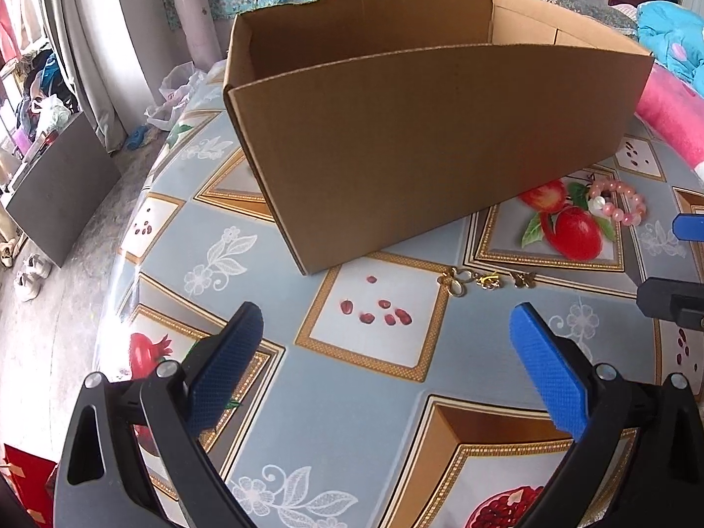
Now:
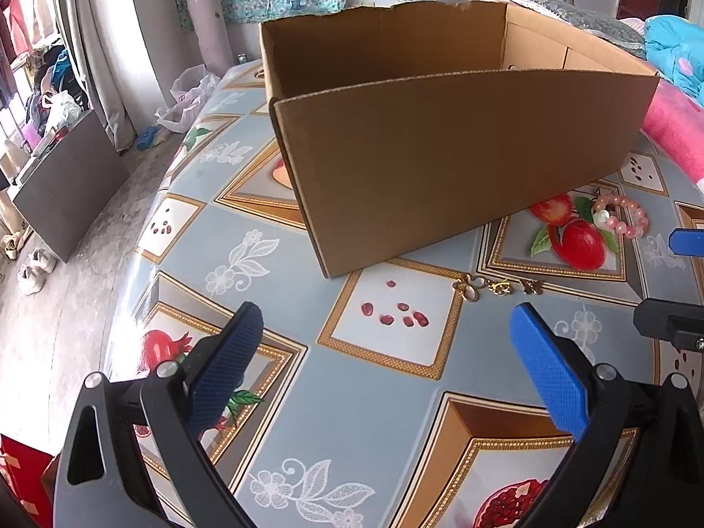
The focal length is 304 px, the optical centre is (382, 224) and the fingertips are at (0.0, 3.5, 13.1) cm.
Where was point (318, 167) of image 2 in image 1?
[280, 159]
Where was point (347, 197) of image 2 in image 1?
[316, 190]
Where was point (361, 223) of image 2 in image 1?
[335, 217]
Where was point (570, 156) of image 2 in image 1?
[562, 140]
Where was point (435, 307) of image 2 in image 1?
[418, 304]
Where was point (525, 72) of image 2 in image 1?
[508, 47]
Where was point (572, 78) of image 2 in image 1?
[561, 54]
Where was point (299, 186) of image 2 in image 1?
[263, 178]
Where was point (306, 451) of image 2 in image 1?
[286, 457]
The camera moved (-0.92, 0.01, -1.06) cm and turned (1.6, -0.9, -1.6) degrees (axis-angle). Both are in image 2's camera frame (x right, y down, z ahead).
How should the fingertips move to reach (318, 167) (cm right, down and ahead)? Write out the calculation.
Same point in image 1: (280, 159)
Lens distortion: too large to triangulate
Depth ≈ 11.6 cm
Right of the camera = (x - centre x) * depth / focal length = (318 - 382) * 11.6 / 304 = -2.4 cm
Down from the camera = (y - centre y) * depth / focal length = (167 - 224) * 11.6 / 304 = -2.2 cm
Offset = (right, down, depth) - fingertips = (-2.4, -2.2, 11.6) - (0.0, 3.5, 13.1) = (-2.4, -5.7, -1.5) cm
Between the fingers? no
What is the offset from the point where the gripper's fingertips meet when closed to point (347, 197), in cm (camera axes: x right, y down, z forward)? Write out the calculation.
Same point in image 1: (316, 190)
Lens distortion: small
Corrected for the turn = (316, 190) rotated by (-1.6, 0.9, 1.6) degrees = (322, 197)
Disparity in x = 322 - 347 = -25 px
Pixels from centre = 322 - 382 = -60 px
Depth = (focal length * move right - pixels from centre * move ahead) / disparity = (304 * (-0.92) - (-60) * (-1.06)) / (-25) = (-279.68 - 63.6) / (-25) = -343.28 / (-25) = 13.7 cm
Right of the camera = (x - centre x) * depth / focal length = (347 - 382) * 13.7 / 304 = -1.6 cm
Down from the camera = (y - centre y) * depth / focal length = (197 - 224) * 13.7 / 304 = -1.2 cm
Offset = (right, down, depth) - fingertips = (-1.6, -1.2, 13.7) - (0.0, 3.5, 13.1) = (-1.6, -4.7, 0.6) cm
Between the fingers? no
